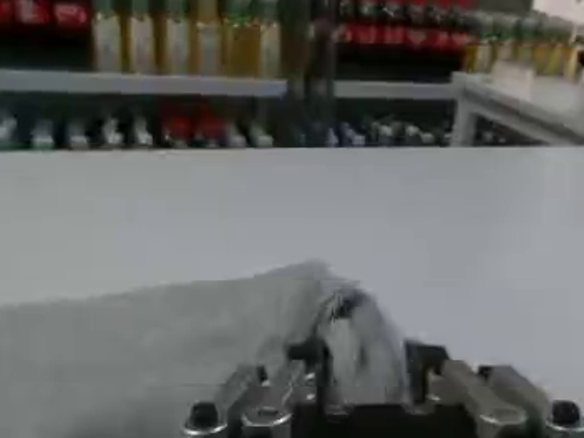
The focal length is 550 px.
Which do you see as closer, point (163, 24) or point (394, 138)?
point (163, 24)

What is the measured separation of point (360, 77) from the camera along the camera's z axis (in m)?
1.419

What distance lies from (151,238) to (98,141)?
1.004 m

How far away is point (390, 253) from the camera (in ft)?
1.337

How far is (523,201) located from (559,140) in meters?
0.582

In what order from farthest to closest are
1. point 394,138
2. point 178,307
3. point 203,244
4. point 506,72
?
point 394,138 → point 506,72 → point 203,244 → point 178,307

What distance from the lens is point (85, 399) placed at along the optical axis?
9.73 inches

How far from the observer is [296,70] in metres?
1.299

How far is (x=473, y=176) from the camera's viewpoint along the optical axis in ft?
1.932

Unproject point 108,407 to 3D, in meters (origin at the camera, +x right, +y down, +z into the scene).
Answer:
(-0.078, 0.081, 0.242)

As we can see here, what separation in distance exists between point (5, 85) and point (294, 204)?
937mm

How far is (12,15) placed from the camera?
3.749 feet

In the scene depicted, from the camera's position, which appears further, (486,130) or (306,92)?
(486,130)

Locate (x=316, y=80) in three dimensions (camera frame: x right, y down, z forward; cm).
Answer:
(5.8, -32.0, 126.7)

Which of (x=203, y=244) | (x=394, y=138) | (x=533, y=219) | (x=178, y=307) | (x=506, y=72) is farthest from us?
(x=394, y=138)

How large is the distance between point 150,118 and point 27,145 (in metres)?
0.305

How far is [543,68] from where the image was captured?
1585 millimetres

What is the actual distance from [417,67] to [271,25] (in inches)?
17.03

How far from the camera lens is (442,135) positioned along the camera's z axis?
156.3cm

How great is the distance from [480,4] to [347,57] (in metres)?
0.691

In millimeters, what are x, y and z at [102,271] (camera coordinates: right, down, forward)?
(-118, 33, 353)

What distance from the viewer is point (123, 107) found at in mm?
1486

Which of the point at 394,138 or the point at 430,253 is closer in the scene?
the point at 430,253
